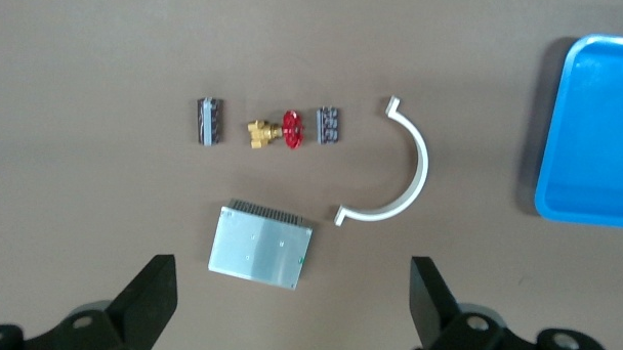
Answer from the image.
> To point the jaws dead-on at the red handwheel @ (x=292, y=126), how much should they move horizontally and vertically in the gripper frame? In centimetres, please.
Aligning the claw with the red handwheel @ (x=292, y=126) in the gripper's own frame takes 2.4 centimetres left and 3.3 centimetres up.
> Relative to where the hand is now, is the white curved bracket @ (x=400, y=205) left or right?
It's right for the white curved bracket @ (x=400, y=205).
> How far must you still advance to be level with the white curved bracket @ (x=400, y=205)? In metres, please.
Approx. 0.394 metres.
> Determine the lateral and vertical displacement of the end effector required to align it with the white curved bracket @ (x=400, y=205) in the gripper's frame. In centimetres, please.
Move the gripper 12.6 centimetres right and 8.2 centimetres down.
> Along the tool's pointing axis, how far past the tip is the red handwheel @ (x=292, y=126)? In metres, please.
That'd be 0.364 metres.
